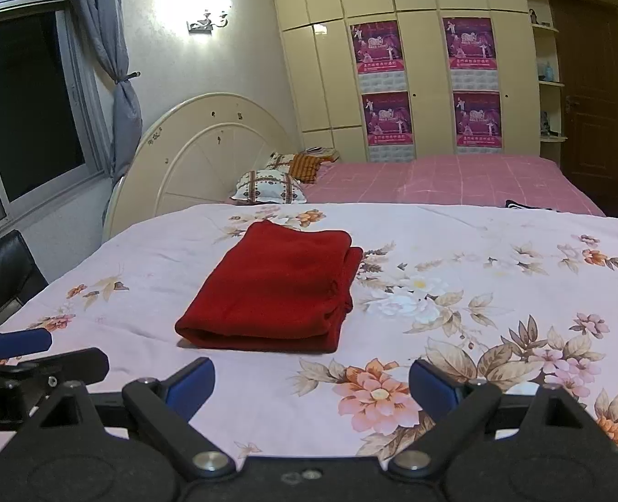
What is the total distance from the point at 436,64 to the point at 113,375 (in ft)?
9.380

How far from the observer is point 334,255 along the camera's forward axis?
1.624 feet

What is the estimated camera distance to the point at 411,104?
101.48 inches

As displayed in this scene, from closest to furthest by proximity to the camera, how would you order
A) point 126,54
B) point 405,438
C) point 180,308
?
point 405,438 → point 180,308 → point 126,54

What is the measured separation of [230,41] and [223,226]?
6.115 feet

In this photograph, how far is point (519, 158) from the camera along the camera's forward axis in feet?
6.160

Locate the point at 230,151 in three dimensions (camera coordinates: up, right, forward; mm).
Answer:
(616, -483, 2029)

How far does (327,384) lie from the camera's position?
0.352 meters

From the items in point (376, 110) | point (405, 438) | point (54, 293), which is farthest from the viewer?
point (376, 110)

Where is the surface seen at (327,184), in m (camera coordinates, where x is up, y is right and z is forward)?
(0.410, 0.109, 2.091)

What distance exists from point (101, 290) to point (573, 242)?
96.1cm

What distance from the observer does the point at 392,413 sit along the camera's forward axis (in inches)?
11.84

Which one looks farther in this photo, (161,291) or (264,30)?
(264,30)

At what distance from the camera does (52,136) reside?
3.723ft

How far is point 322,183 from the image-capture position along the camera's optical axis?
6.999ft

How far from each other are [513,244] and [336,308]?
363 millimetres

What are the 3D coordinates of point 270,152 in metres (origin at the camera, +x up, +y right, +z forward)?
(0.724, -0.284, 2.452)

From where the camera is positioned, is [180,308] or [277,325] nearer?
[277,325]

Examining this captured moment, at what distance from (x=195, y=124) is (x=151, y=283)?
1371 millimetres

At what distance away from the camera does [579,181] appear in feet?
8.624

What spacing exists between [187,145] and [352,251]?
57.78 inches

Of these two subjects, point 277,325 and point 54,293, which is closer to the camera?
point 277,325

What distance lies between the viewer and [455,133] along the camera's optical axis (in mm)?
2562
